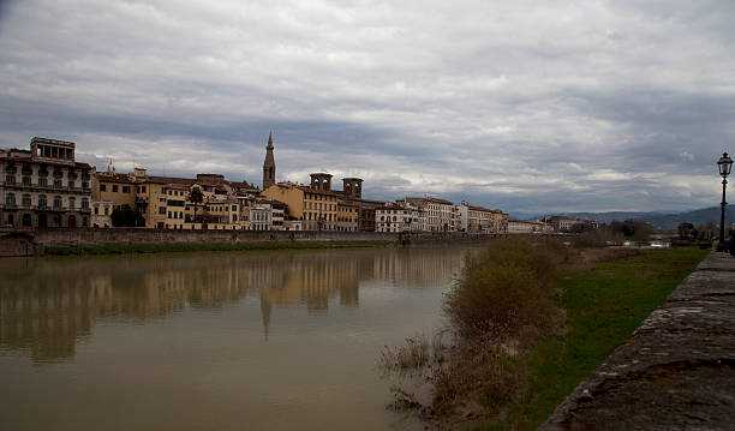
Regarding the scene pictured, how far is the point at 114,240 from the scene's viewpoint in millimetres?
46438

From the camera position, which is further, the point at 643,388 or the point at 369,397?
the point at 369,397

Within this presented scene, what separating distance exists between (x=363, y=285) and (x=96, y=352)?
17503 millimetres

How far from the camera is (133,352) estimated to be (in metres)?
13.8

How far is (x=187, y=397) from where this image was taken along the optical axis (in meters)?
10.3

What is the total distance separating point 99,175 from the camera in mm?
63375

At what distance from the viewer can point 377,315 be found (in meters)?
19.3

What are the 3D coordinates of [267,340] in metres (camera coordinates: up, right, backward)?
(-3.99, -3.20, -15.20)

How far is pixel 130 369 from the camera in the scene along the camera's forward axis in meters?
12.2

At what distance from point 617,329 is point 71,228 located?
46041mm

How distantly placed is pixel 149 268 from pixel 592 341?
1304 inches

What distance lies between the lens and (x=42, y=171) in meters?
51.7

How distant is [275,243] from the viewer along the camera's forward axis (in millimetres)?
62500

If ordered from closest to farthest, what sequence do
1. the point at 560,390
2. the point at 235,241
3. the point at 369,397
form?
the point at 560,390 → the point at 369,397 → the point at 235,241

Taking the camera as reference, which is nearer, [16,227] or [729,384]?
[729,384]

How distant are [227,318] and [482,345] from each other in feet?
36.4

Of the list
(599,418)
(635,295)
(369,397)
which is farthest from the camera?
(635,295)

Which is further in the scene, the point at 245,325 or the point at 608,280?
the point at 608,280

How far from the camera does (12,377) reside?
11.5m

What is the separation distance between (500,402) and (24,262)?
40601 mm

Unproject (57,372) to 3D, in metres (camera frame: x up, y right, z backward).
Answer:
(-3.92, -7.74, -11.86)

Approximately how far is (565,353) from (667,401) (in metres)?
7.66

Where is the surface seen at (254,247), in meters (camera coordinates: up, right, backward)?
(-3.99, -13.98, -58.56)
